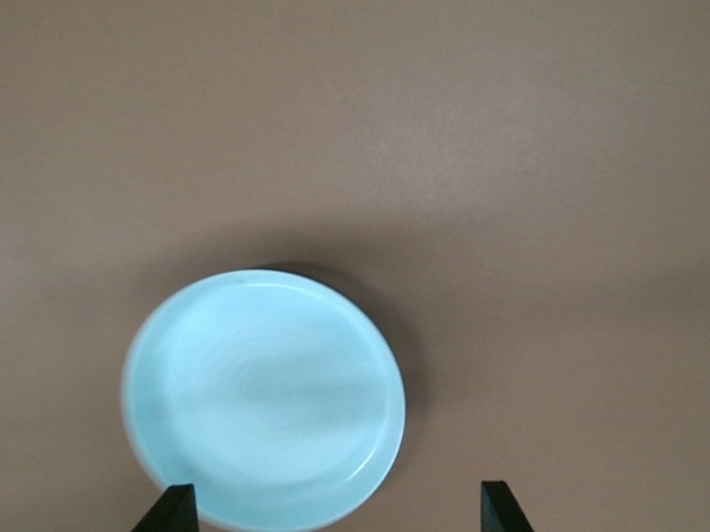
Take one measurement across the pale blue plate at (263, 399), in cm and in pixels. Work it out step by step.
Real size: about 18.9 cm
Edges: (123, 403), (403, 403)
Apparent size = 403 - 123 = 280 px
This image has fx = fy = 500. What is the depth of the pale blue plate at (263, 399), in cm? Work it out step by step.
Distance = focal length * real size / apparent size = 500 * 18.9 / 280 = 33.8 cm
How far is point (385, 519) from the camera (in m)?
0.358
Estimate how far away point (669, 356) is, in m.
0.324
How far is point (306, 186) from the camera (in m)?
0.311
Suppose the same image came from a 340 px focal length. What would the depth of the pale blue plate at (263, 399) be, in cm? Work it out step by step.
Distance = focal length * real size / apparent size = 340 * 18.9 / 280 = 22.9 cm
